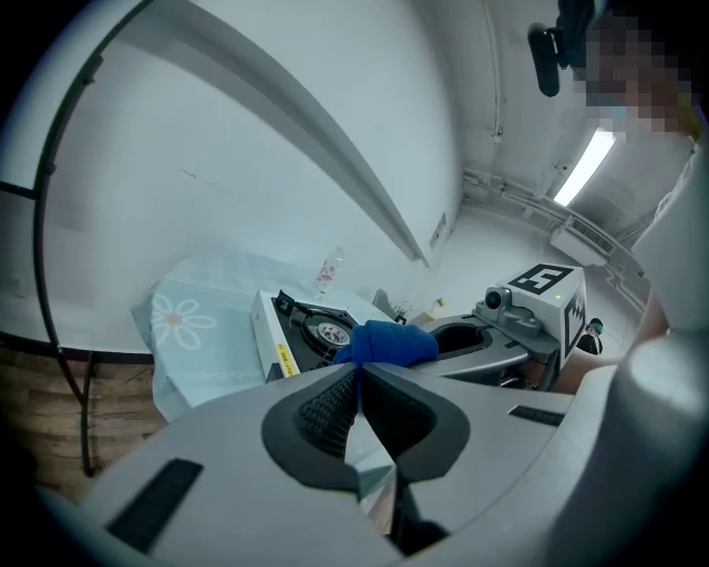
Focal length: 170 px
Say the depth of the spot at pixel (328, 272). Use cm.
approx. 64.7 centimetres
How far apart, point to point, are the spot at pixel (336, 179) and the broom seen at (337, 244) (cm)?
broom not found
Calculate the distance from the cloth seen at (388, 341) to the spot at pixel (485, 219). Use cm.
approx. 372.4 centimetres
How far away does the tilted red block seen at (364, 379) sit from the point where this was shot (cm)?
no tilted red block in this image
